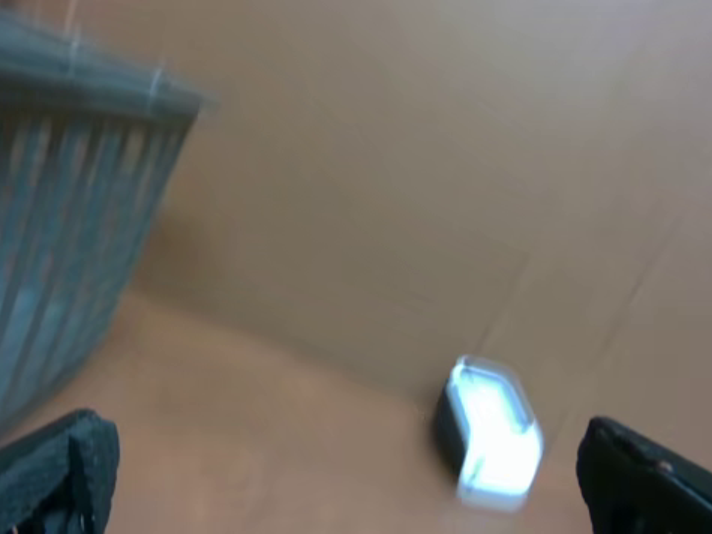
fingertip plane to the grey slatted basket at (23,134): 5 in.
